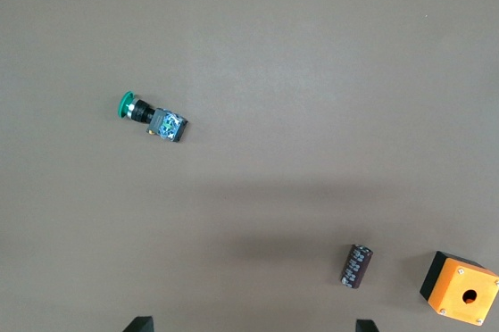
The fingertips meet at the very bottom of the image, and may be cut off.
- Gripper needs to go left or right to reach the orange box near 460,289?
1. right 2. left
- 1
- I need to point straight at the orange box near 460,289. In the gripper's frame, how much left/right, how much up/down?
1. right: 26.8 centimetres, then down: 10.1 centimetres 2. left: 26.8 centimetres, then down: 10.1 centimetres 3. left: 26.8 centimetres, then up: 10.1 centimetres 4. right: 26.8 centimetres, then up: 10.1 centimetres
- 1
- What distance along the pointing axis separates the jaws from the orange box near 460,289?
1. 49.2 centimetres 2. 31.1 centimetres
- 2
